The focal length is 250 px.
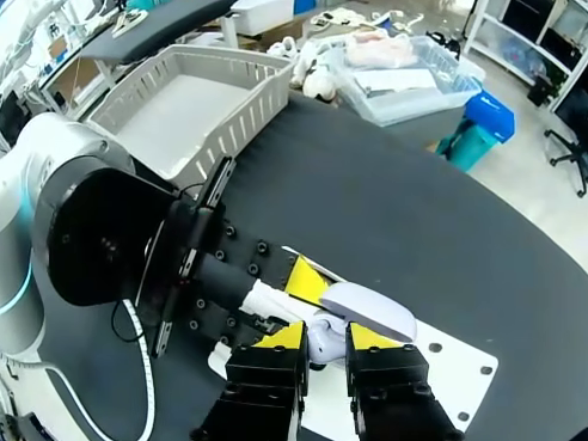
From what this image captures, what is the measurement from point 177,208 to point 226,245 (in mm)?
34

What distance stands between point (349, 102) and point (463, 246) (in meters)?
0.43

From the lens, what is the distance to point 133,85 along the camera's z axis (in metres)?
0.39

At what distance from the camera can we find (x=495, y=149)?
49.21 inches

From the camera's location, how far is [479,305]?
0.750 ft

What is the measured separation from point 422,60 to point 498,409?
2.849 ft

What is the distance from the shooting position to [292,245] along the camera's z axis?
284 mm

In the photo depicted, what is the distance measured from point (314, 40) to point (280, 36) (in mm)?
686

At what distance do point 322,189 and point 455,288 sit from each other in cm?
20.5

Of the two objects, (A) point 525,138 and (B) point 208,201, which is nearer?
(B) point 208,201

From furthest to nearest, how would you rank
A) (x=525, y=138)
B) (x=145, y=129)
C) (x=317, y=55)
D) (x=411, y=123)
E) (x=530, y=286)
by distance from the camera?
(x=525, y=138)
(x=317, y=55)
(x=411, y=123)
(x=145, y=129)
(x=530, y=286)

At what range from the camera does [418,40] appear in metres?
0.53

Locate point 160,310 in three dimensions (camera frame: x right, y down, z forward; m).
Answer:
(-0.079, 0.050, 0.125)

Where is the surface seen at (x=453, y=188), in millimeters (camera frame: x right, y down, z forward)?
(219, -47, 297)

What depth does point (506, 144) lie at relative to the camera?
49.93 inches

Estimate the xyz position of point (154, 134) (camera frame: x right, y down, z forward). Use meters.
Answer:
(-0.260, -0.157, 0.395)

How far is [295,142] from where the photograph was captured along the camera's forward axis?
0.35 meters

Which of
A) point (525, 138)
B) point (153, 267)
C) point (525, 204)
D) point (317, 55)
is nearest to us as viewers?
point (153, 267)

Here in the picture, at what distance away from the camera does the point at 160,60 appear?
0.41m

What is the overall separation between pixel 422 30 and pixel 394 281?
3.17 m

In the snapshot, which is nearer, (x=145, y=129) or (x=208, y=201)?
(x=208, y=201)

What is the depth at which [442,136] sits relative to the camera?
2.086 ft
